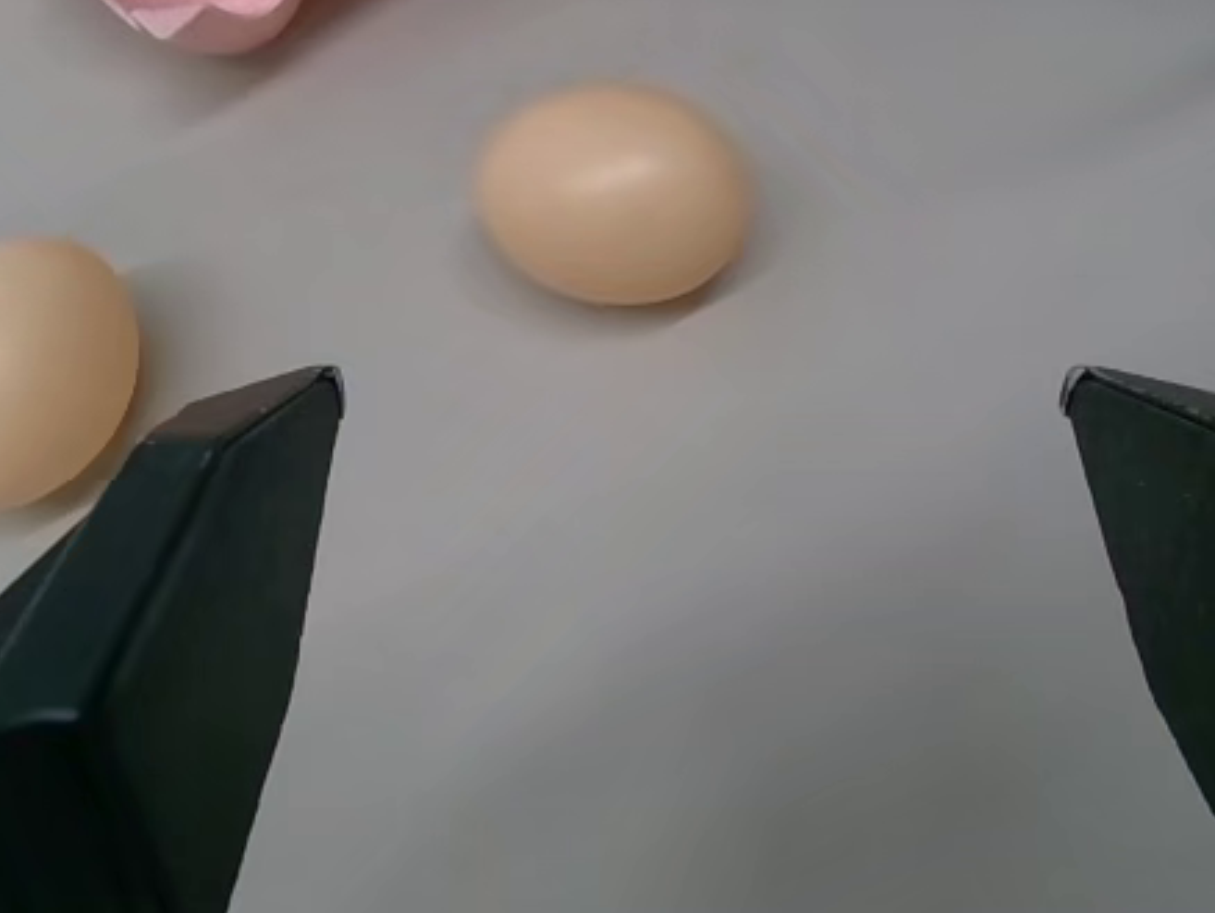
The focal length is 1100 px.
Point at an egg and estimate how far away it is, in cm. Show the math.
Location: (4, 362)
Endpoints: (1, 245), (1, 509)
Size in the image = 509 - 245 = 264 px
Actual size ≈ 4.5 cm
Distance = focal length · actual size / size in the image = 1100 · 4.5 / 264 = 18.8 cm
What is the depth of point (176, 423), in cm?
8.3
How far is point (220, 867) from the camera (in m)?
0.072
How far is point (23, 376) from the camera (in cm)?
17.5
